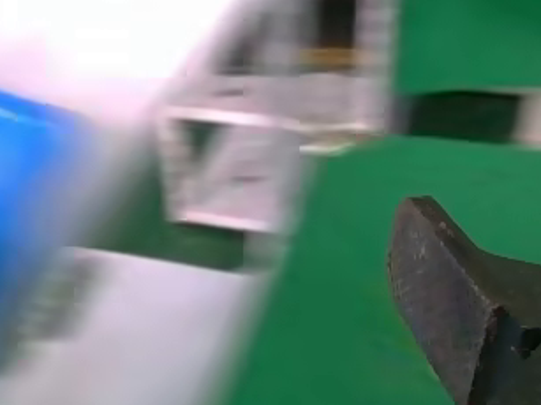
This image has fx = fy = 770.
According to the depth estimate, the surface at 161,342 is 759 mm from the camera.
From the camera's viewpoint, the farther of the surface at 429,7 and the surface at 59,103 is the surface at 429,7.
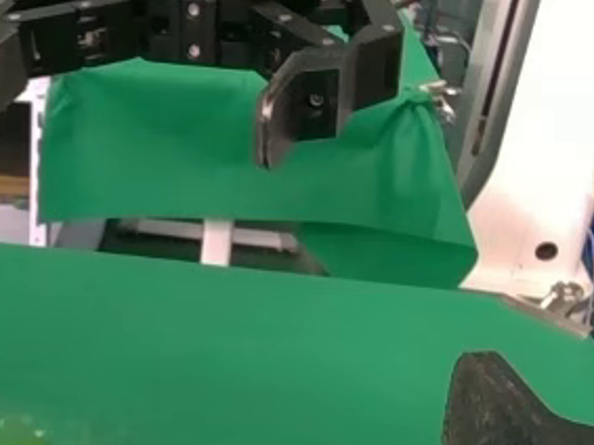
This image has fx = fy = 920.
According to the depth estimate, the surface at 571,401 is 733 mm from the camera.
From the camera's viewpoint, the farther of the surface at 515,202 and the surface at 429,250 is the surface at 515,202.
